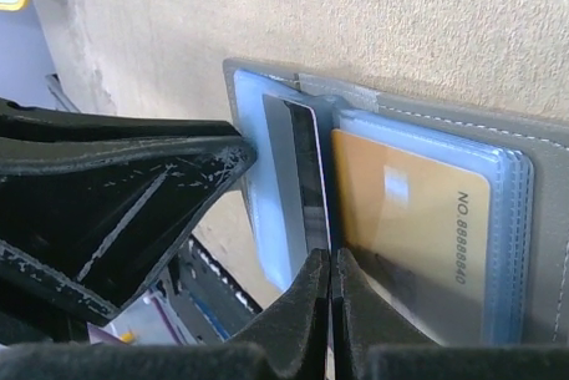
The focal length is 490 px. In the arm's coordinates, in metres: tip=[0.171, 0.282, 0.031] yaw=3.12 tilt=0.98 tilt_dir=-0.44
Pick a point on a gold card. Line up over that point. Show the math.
Gold card: at (413, 211)
Going straight down, the gripper lands at: (382, 234)
Gap right in the picture ≈ 0.024 m
Gap up in the picture ≈ 0.027 m
Picture right, in the arm's axes = (cos(yaw), sin(yaw)) = (cos(3.12), sin(3.12)) = (-1.000, 0.022)
Picture up, in the arm's axes = (-sin(yaw), cos(yaw)) = (-0.022, -1.000)
Move = gap right * picture right + gap up * picture up = 0.024 * (-1.000, 0.022) + 0.027 * (-0.022, -1.000) = (-0.025, -0.026) m
Target = tip + move = (0.171, 0.282) + (-0.025, -0.026) = (0.146, 0.256) m
Distance to move = sqrt((-0.025)^2 + (-0.026)^2) = 0.036 m
Lined up before moving (within 0.02 m)? 0.036 >= 0.02, so no
